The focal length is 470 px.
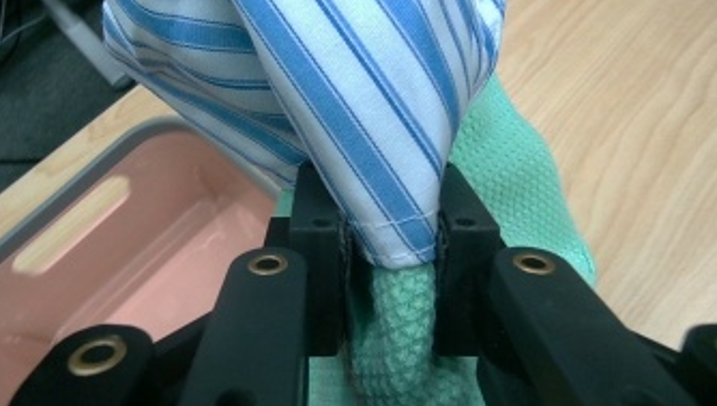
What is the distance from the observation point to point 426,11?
79 mm

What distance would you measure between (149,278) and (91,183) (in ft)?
0.270

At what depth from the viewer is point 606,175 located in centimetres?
32.0

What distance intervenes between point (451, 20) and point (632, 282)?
0.263 meters

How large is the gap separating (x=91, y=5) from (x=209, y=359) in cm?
173.4

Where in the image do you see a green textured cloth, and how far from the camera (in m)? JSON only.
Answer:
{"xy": [423, 370], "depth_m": 0.087}

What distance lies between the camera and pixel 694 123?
1.078ft

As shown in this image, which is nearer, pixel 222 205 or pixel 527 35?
pixel 222 205

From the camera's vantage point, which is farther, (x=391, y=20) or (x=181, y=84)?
(x=181, y=84)

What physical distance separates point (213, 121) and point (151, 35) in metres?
0.027

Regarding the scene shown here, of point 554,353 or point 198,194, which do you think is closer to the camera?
point 554,353

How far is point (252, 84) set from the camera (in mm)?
95

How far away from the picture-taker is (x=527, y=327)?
0.213 ft

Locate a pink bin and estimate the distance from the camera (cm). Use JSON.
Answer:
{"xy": [101, 273], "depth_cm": 31.9}

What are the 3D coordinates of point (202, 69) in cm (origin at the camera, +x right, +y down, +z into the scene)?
(-3.2, -2.7, 9.3)

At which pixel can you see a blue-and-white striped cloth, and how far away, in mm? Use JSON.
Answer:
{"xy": [335, 61], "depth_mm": 78}

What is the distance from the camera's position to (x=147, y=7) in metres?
0.085

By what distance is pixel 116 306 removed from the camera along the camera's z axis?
320 millimetres

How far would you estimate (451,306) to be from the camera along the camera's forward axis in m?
0.086

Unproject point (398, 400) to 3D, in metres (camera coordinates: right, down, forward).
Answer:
(0.007, 0.036, 0.085)
